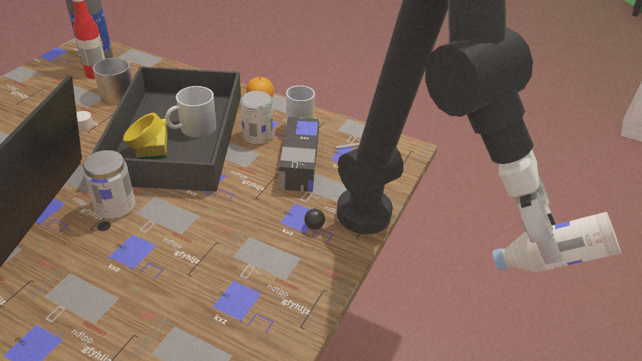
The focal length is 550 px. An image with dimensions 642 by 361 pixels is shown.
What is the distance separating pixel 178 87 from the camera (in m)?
1.47

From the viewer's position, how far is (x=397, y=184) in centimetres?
124.7

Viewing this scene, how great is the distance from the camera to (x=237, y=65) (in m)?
2.85

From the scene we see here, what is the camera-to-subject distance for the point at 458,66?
2.091ft

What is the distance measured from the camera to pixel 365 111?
2590 mm

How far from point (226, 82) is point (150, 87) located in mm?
206

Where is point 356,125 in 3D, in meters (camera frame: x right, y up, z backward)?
(0.091, 0.140, -1.411)

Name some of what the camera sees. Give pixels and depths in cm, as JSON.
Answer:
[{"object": "mug", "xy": [194, 115], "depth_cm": 129.6}, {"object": "can", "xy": [256, 117], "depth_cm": 127.6}, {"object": "box", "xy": [299, 155], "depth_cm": 120.5}]

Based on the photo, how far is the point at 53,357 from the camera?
0.89 m

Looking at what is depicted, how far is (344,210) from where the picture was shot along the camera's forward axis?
3.690 ft

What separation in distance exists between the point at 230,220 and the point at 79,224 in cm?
30.1

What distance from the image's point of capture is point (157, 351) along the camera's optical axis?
90.6 cm

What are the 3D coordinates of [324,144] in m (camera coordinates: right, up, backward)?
(0.010, 0.088, -1.346)

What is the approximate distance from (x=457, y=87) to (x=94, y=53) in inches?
45.07

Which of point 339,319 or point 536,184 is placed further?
point 339,319

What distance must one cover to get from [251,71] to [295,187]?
172.5 cm

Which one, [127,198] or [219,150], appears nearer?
[127,198]

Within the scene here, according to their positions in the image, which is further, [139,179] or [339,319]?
[139,179]
